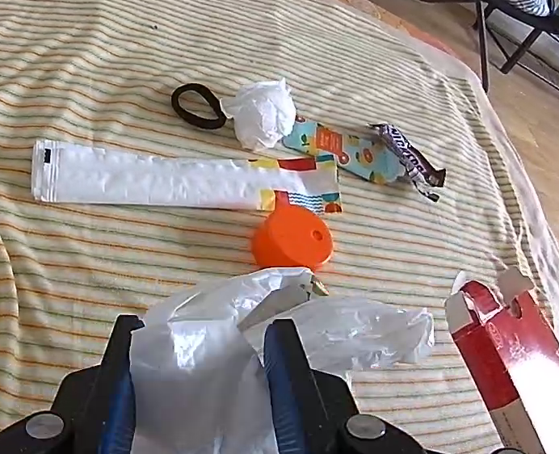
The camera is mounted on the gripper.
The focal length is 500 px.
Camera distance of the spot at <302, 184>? It's roughly 34.3 centimeters from the lens.
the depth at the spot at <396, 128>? About 45.6 centimeters from the camera.
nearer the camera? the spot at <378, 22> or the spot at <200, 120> The spot at <200, 120> sits closer.
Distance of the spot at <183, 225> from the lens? Estimated at 28.8 centimeters.
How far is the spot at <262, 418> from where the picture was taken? Roughly 10.6 centimeters from the viewpoint.
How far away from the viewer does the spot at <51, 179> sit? Close to 24.9 centimeters.
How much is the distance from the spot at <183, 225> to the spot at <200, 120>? The distance is about 8.3 centimeters.
